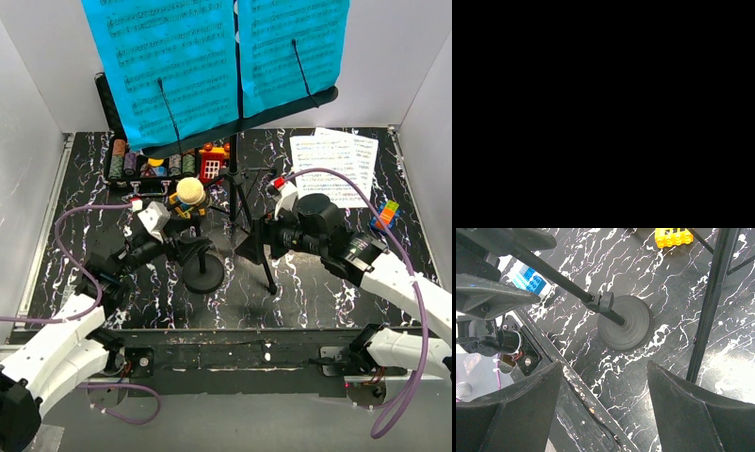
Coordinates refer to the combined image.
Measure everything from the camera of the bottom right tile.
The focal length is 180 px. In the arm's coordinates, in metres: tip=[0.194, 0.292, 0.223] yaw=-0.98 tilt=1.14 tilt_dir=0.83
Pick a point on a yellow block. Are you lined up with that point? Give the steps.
Yellow block: pixel (673, 236)
Spot straight below the gripper: (657, 374)
Offset right in the picture: about 0.052 m
Offset up in the picture: about 0.244 m
Picture right, in the arm's axes = (cos(yaw), sin(yaw)) = (cos(-0.98), sin(-0.98)) = (0.557, -0.830)
Picture up, in the arm's axes = (-sin(yaw), cos(yaw)) = (0.830, 0.557)
Move = offset right * picture right + offset up * picture up = 0.052 * (0.557, -0.830) + 0.244 * (0.830, 0.557) = (0.231, 0.093) m
New position = tip + move = (0.194, 0.292) + (0.231, 0.093) = (0.425, 0.385) m
Distance to move = sqrt(0.231^2 + 0.093^2) = 0.249 m
Lined up (within 0.02 m)? 0.249 >= 0.02, so no
